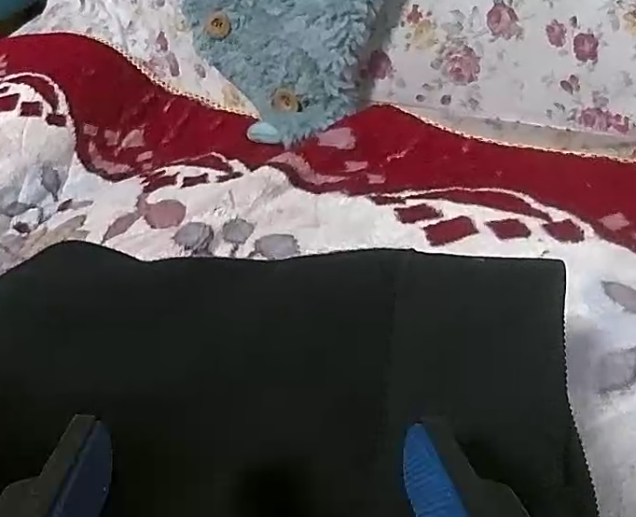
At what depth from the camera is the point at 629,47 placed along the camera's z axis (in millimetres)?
341

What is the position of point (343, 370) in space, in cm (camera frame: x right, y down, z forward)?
(0.8, 3.2, 16.1)

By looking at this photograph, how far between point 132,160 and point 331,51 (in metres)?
0.227

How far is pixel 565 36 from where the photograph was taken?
367 mm

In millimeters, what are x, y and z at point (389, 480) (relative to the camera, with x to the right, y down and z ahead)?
(19, 56, 138)

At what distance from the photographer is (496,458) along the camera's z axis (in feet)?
0.429

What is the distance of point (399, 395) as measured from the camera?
0.151 m

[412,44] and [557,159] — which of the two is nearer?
[557,159]

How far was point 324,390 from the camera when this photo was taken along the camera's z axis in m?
0.159

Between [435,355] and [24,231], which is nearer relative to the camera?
[435,355]

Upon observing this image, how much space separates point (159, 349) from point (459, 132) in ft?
1.084

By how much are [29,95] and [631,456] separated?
0.596 meters

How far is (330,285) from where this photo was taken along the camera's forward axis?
0.180m

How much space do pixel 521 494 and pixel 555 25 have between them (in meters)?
0.357

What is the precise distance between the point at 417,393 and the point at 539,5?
13.53 inches

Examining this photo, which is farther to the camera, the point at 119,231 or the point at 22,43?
the point at 22,43

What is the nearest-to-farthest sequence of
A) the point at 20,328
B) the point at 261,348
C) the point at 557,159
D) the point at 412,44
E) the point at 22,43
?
the point at 261,348 < the point at 20,328 < the point at 557,159 < the point at 412,44 < the point at 22,43

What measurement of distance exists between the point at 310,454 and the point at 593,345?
5.57 inches

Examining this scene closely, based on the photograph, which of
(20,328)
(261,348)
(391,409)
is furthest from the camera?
(20,328)

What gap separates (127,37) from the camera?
64.1cm

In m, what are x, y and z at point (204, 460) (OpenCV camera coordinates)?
(-0.032, 0.058, 0.155)

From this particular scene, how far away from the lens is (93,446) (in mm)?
98

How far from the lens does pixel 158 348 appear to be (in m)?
0.181
